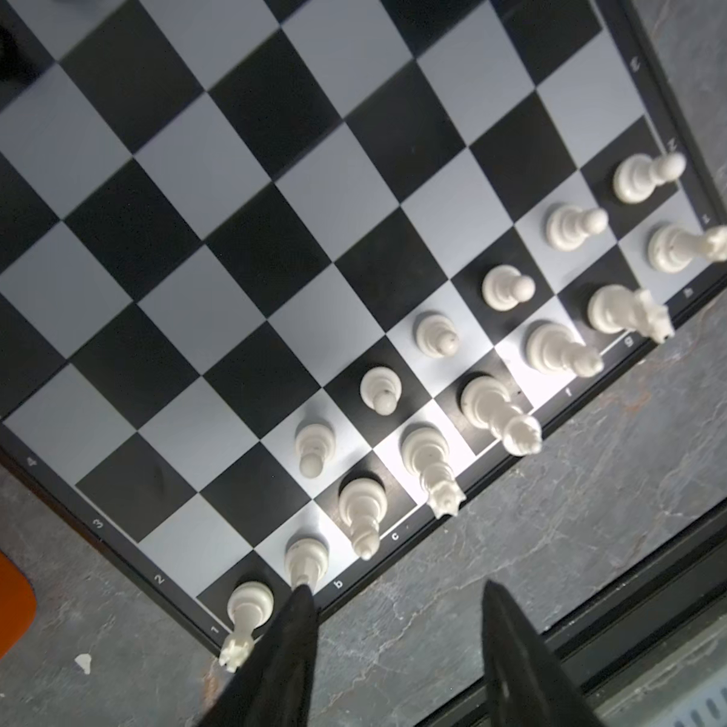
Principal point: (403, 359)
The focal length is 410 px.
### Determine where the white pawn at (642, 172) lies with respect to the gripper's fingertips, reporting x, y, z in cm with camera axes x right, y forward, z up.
(8.9, 5.5, 11.8)

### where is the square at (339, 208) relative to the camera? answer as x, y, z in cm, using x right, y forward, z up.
(-2.2, 14.6, 5.4)

